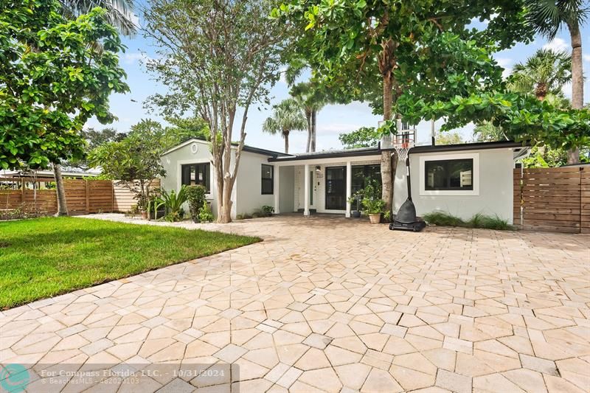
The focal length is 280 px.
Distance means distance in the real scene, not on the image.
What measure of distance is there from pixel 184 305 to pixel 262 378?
150 centimetres

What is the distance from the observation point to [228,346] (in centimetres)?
220

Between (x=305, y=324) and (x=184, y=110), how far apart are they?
8917 mm

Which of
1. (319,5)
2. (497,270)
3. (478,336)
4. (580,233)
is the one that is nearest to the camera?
(478,336)

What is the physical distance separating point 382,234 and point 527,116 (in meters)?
4.31

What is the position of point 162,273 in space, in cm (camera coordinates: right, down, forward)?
(-192, 112, 409)

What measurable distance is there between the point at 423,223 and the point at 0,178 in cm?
1659

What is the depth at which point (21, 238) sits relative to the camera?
6.50 metres

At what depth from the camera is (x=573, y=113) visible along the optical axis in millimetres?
6750

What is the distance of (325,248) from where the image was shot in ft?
19.2

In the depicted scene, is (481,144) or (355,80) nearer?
(481,144)

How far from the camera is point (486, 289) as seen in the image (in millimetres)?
3480

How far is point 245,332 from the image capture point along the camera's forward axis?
2.41m

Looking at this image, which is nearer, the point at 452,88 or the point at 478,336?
the point at 478,336

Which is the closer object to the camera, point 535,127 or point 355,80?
point 535,127

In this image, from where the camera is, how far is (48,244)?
5.80 meters

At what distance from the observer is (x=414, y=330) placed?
245 cm

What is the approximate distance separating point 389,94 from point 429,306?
27.6 ft

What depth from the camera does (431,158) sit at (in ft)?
32.4

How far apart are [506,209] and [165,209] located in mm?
12129

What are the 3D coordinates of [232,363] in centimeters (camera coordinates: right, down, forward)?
(-44, 118, 200)

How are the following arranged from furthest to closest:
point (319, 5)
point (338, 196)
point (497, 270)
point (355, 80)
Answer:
point (338, 196)
point (355, 80)
point (319, 5)
point (497, 270)

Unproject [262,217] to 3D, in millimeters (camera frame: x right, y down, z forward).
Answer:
(-1386, 892, 12180)
